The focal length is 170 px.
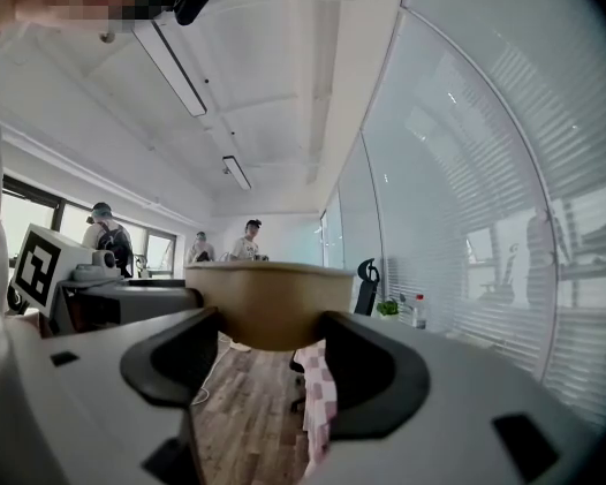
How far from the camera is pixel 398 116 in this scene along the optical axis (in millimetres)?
909

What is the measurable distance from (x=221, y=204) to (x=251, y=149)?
2.08 m

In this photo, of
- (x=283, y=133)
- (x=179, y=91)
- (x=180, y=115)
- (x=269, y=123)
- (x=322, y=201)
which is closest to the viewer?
(x=179, y=91)

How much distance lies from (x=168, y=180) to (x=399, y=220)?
366.3 cm

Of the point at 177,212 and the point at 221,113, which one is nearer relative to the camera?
the point at 221,113

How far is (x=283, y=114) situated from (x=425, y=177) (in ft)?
8.27

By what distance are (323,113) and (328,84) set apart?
538mm

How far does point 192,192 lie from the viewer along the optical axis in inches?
135.55

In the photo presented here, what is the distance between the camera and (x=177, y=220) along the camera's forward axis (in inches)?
121.73

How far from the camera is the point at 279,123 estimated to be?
2576mm

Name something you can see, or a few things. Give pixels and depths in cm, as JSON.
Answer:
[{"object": "container", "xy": [267, 300], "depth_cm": 8.4}]

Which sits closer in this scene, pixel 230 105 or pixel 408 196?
pixel 408 196

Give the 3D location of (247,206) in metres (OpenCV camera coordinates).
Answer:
(-1.520, -0.976, 4.520)

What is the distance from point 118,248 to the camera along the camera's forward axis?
93.6 cm

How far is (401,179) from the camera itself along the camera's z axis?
1.03m

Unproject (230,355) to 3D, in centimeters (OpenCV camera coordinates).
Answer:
(-85.1, 144.5, 188.1)

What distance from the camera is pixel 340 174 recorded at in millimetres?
2401

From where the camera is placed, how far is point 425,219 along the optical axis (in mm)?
857
